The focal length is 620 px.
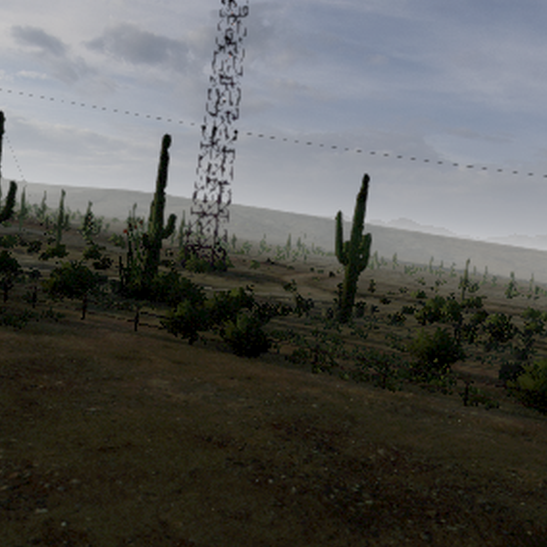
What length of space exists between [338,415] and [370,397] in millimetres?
3230

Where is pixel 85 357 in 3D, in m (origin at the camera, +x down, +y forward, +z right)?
(2.58, 18.01, -5.58)

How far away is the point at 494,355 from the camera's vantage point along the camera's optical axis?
34307mm

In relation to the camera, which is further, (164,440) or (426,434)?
(426,434)

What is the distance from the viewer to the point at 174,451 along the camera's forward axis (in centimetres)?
1082

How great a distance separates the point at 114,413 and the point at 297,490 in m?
4.66

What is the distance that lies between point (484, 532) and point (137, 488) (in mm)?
5217

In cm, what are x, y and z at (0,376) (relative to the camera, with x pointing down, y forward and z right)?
(252, 1431, -646)

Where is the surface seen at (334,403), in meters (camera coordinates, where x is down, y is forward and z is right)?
(3.61, 16.58, 1.62)

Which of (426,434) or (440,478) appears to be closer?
(440,478)

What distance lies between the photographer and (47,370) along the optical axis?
15.7 meters

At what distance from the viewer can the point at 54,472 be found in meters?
9.12

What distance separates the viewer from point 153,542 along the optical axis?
7.55 meters

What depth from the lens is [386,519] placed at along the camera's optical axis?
926 centimetres

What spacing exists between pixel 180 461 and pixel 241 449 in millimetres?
1437

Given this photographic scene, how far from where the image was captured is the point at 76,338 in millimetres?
20973

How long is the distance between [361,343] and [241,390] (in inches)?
633

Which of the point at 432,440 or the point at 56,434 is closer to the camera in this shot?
the point at 56,434

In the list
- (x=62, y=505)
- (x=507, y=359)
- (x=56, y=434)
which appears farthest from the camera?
(x=507, y=359)

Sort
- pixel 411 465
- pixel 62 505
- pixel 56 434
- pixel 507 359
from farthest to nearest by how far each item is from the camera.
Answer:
pixel 507 359 > pixel 411 465 > pixel 56 434 > pixel 62 505

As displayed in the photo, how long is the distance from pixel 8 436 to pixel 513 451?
10.7 metres

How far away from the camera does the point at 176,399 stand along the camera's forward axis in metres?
14.1

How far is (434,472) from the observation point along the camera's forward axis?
37.7ft
